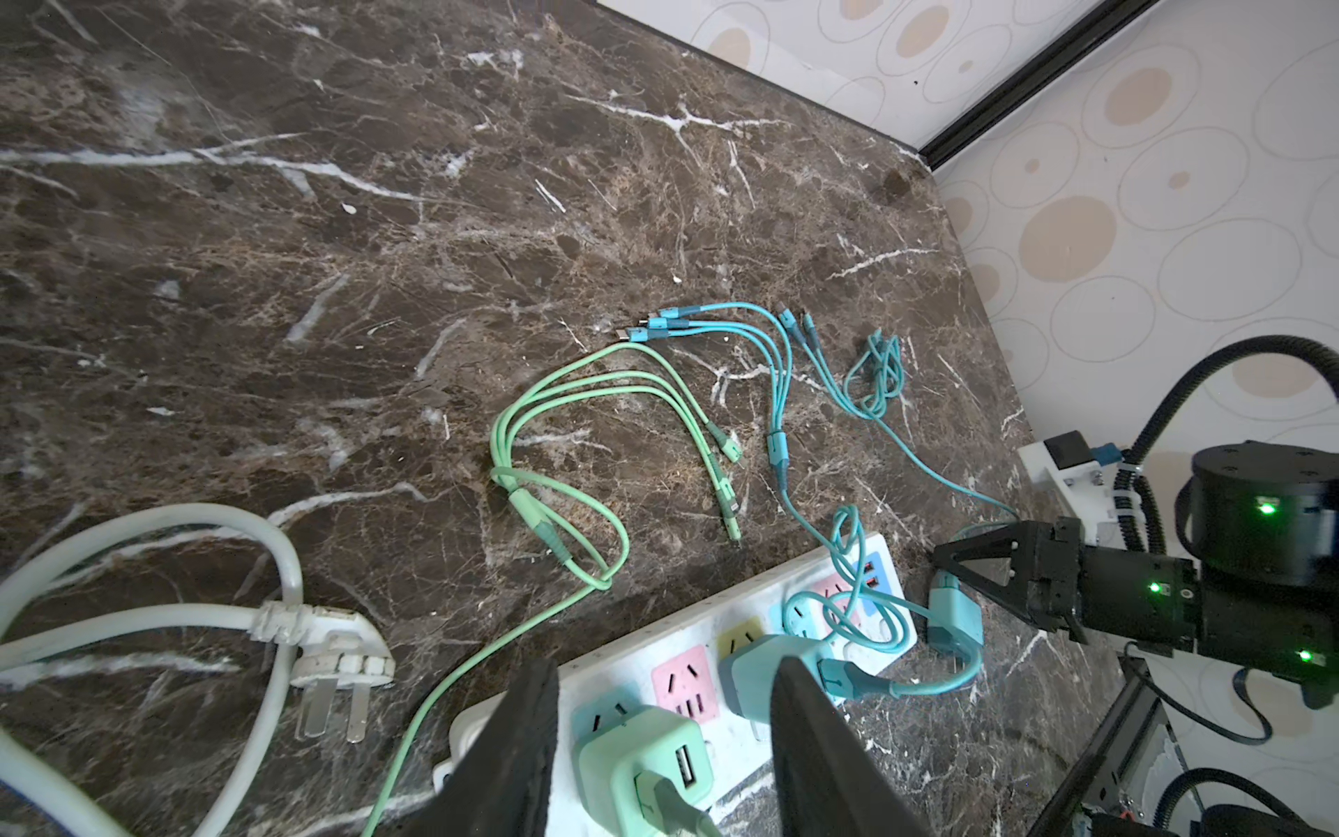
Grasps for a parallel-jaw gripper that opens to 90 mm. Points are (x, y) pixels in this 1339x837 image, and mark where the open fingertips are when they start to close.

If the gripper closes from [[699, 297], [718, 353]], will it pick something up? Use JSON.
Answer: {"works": true}

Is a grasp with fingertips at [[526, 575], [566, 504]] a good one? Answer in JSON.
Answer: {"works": true}

